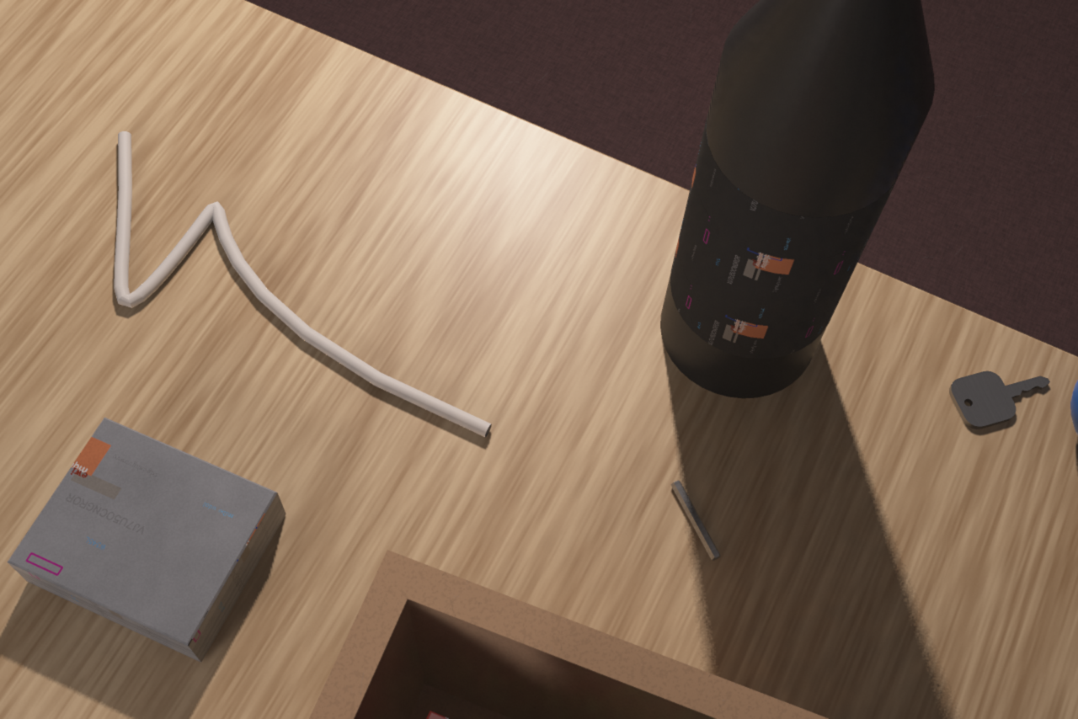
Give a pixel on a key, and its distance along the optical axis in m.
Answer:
[989,397], 0.595 m

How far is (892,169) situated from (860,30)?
0.066 metres

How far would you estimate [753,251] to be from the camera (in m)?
0.489

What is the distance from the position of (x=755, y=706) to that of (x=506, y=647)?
84mm

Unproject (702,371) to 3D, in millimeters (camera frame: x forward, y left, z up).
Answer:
(584, -76, -6)

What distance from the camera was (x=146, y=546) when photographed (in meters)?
0.522

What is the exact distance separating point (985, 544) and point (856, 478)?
0.205 feet

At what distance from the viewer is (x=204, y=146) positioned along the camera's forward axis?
0.653 m

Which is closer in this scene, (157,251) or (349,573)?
(349,573)

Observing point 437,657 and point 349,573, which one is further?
point 349,573

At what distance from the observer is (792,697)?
528 mm

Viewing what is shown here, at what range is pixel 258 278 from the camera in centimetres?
61.0

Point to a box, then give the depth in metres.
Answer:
(150, 538), 0.524 metres

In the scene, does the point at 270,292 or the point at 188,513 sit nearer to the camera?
the point at 188,513

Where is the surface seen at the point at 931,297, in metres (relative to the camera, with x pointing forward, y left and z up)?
(0.623, -0.194, 0.031)

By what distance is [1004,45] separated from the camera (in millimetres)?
1911

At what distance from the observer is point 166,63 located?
67.8 cm

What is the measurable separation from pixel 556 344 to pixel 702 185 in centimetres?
13.9

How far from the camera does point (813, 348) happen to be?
0.578 m
